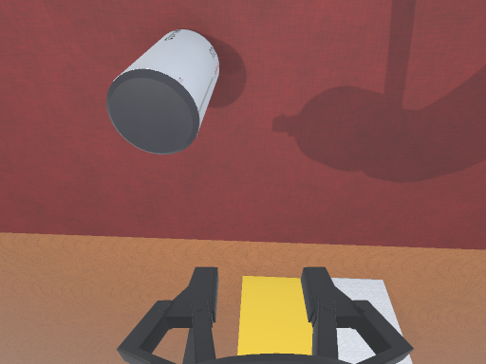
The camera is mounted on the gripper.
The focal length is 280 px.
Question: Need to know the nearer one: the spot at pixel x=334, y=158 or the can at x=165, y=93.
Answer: The can at x=165, y=93

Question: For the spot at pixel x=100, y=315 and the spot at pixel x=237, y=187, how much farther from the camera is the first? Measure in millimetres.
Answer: 2041 millimeters

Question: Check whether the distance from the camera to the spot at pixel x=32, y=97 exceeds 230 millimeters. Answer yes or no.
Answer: Yes

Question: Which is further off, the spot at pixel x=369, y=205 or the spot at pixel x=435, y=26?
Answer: The spot at pixel x=369, y=205

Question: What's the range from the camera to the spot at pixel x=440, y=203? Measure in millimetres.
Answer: 392 millimeters

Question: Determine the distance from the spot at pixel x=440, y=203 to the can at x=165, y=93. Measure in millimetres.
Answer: 401 millimeters

